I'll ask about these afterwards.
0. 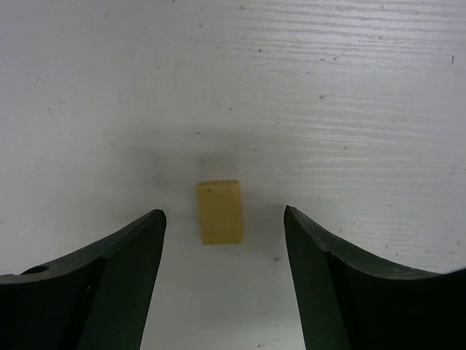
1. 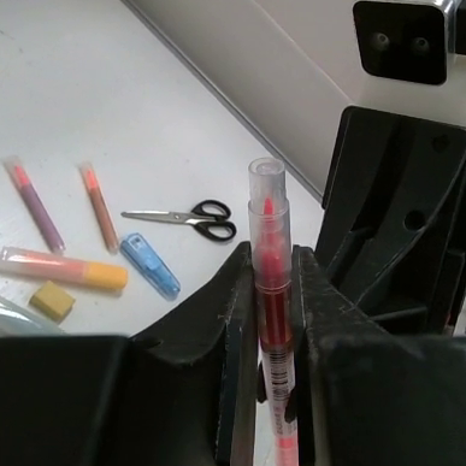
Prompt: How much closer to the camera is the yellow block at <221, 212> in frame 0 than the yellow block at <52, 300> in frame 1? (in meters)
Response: 0.280

